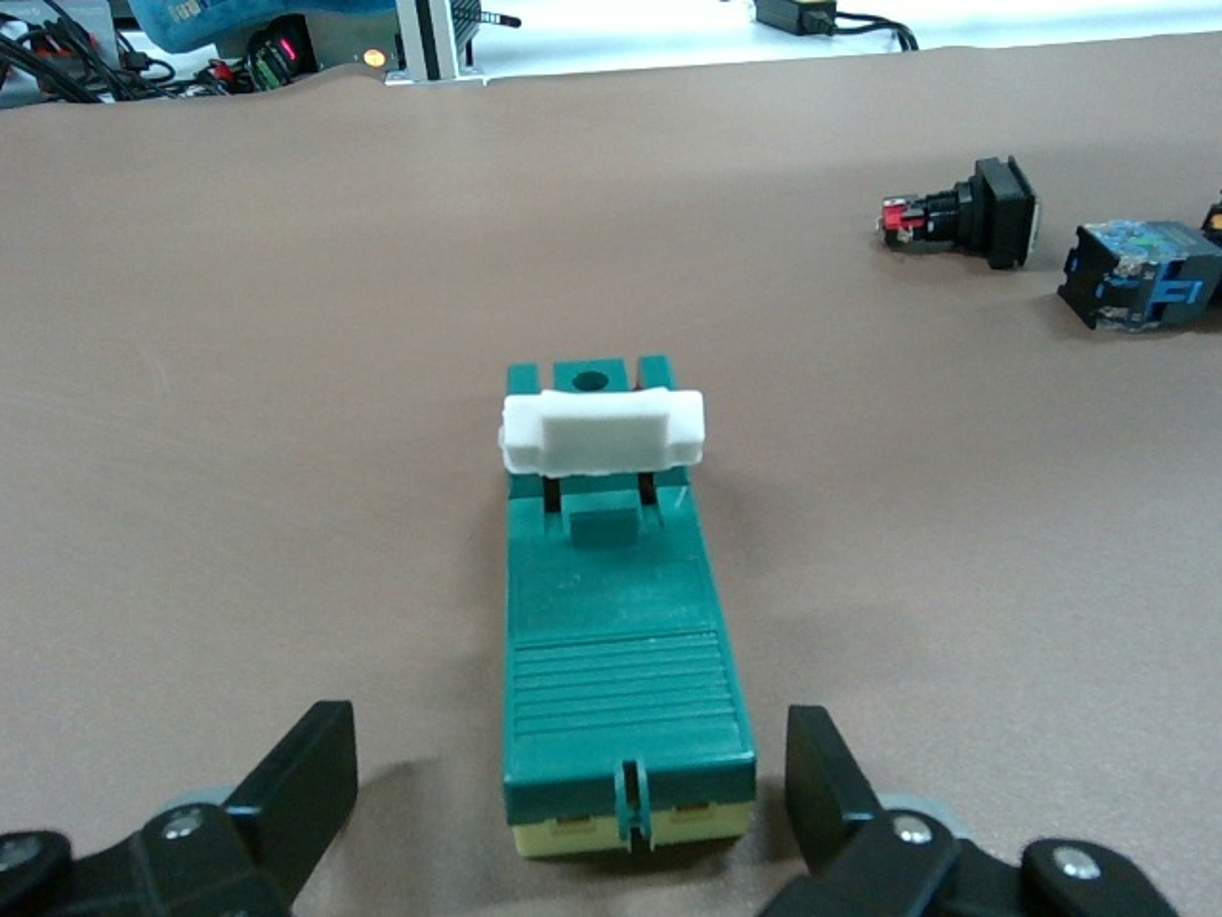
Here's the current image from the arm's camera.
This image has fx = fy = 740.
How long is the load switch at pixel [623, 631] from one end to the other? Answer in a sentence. I'd put the load switch at pixel [623, 631] at 110 millimeters.
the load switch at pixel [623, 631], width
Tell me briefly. The load switch at pixel [623, 631]: about 42 millimeters.
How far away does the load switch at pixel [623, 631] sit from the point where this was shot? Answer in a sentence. The load switch at pixel [623, 631] sits about 145 millimeters away.
